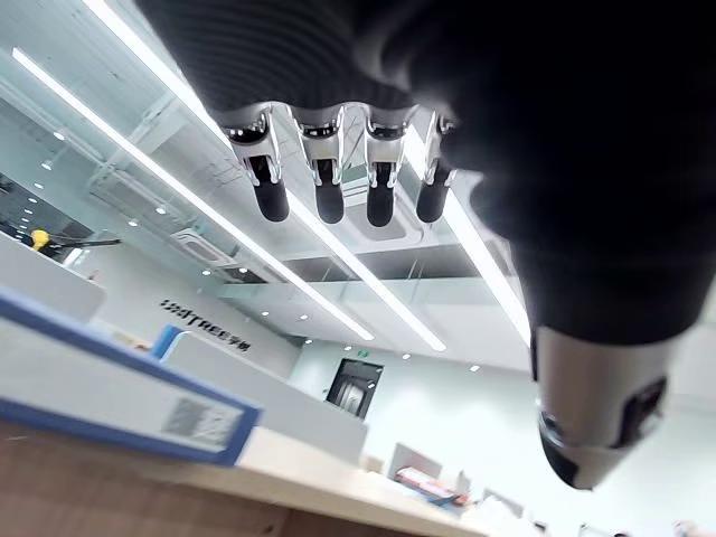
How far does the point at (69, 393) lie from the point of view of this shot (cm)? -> about 17 cm
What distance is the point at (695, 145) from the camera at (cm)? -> about 4 cm
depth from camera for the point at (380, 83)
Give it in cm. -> about 6 cm
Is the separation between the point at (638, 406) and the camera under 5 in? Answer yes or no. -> yes
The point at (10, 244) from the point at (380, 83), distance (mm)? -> about 1174 mm
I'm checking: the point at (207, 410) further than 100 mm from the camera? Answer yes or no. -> yes
